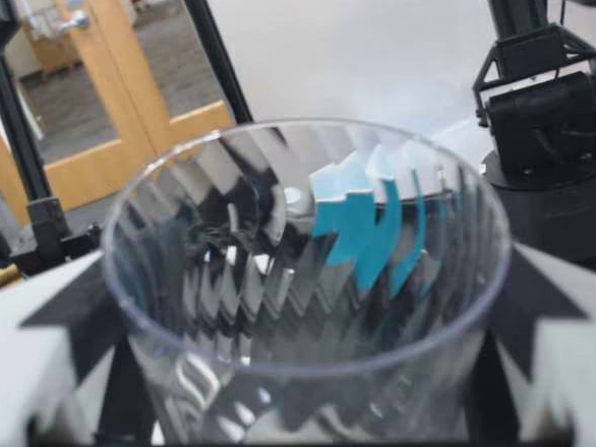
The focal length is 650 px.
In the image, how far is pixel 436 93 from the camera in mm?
891

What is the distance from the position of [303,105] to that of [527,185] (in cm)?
36.6

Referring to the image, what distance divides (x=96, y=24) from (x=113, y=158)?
2.350 feet

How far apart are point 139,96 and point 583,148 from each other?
3.207 m

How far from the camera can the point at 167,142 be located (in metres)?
3.625

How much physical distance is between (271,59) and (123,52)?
2836 millimetres

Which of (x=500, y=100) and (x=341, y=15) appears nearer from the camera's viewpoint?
(x=500, y=100)

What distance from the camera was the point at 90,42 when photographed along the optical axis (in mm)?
3352

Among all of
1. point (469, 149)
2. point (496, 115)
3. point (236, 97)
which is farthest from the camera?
point (469, 149)

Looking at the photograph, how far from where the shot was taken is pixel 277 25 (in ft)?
2.534

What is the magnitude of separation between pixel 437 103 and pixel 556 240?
1.316 feet

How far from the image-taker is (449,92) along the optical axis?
2.938 ft

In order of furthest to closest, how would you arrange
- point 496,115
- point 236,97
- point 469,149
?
point 469,149
point 236,97
point 496,115

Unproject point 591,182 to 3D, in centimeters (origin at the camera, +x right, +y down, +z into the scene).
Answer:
(24.1, -3.4, 53.4)

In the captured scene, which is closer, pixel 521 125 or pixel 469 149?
pixel 521 125

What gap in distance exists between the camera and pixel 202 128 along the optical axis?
3.650m

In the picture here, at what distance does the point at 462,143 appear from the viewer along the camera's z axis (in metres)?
0.915

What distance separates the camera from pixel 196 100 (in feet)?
14.056

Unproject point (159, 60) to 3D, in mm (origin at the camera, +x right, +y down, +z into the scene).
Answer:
(-923, -1087, 4332)

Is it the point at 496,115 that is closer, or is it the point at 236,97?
the point at 496,115

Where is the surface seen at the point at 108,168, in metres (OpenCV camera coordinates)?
(-1.059, -0.310, 3.626)

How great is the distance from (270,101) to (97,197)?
10.069ft

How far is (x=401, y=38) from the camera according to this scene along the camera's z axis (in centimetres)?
83.4
